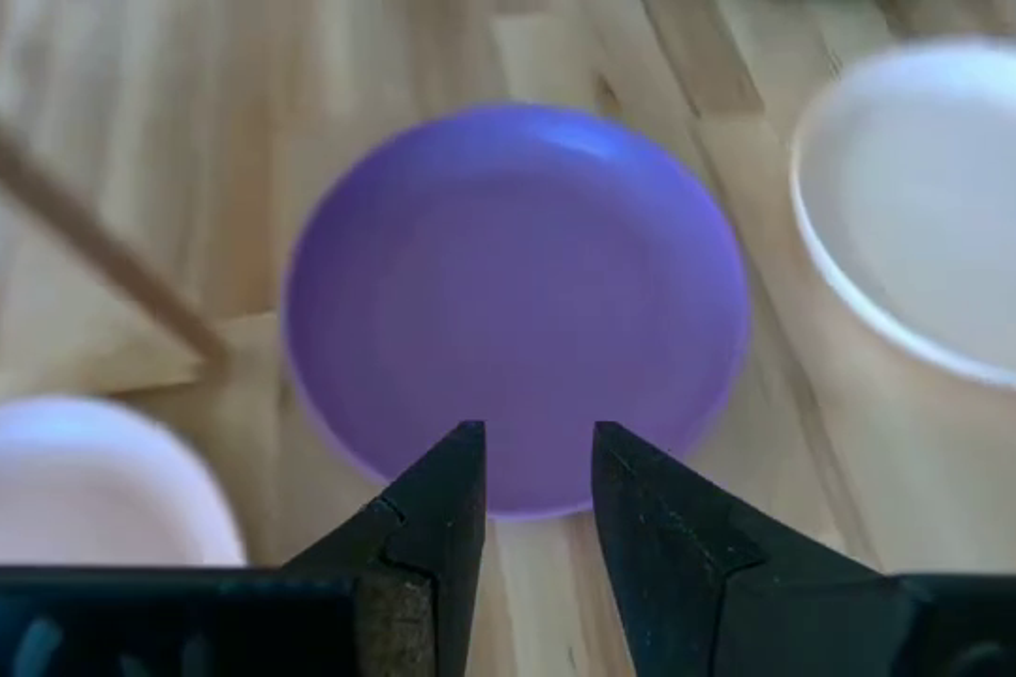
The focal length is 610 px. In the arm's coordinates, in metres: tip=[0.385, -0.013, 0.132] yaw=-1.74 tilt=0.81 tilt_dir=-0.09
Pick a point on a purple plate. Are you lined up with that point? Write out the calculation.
Purple plate: at (518, 288)
Going straight down, the gripper lands at: (549, 556)
Gap right in the picture ≈ -0.010 m
Gap up in the picture ≈ 0.119 m
Picture right, in the arm's axes = (cos(yaw), sin(yaw)) = (cos(-1.74), sin(-1.74)) = (-0.168, -0.986)
Picture up, in the arm's axes = (-sin(yaw), cos(yaw)) = (0.986, -0.168)
Move = gap right * picture right + gap up * picture up = -0.010 * (-0.168, -0.986) + 0.119 * (0.986, -0.168) = (0.119, -0.010) m
New position = tip + move = (0.385, -0.013) + (0.119, -0.010) = (0.504, -0.023) m
Distance to move = sqrt(0.119^2 + (-0.010)^2) = 0.119 m
Lined up (within 0.02 m)? 0.119 >= 0.02, so no
